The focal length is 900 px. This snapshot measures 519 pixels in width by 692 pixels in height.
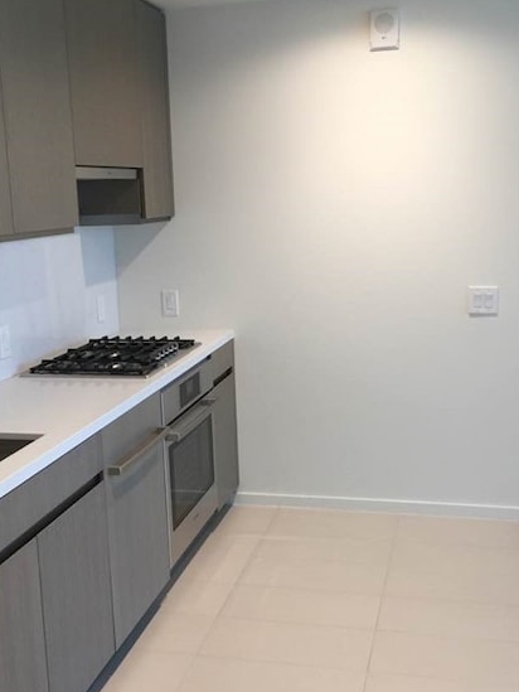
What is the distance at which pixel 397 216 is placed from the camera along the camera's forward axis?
13.5 feet

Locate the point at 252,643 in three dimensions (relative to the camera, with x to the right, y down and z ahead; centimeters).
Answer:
(-2, 105, 314)

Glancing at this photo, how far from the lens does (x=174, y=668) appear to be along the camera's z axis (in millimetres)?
2974

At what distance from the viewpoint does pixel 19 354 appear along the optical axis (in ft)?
11.4

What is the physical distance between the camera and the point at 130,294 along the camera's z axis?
4.47 metres

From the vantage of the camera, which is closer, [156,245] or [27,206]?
[27,206]

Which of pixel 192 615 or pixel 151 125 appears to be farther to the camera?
pixel 151 125

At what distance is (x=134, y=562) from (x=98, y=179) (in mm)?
1516

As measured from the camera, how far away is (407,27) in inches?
157

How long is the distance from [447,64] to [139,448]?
2167mm

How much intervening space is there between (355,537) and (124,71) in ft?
7.33

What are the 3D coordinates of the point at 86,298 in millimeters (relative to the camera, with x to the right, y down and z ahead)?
(-794, -219, 4125)

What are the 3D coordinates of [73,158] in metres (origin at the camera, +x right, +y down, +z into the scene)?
(-0.65, -0.65, 3.17)

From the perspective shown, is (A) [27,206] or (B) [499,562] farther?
(B) [499,562]

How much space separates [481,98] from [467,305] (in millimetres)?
878

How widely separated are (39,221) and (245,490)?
6.86ft

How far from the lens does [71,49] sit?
315cm

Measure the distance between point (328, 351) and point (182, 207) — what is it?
0.98 m

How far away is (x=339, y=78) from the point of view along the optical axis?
4.09 m

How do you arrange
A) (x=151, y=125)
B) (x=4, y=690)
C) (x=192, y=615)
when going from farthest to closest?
(x=151, y=125), (x=192, y=615), (x=4, y=690)

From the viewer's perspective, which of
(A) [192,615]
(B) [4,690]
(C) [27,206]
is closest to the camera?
(B) [4,690]

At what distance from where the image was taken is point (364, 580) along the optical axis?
3.64 m

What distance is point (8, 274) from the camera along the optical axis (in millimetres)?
3382
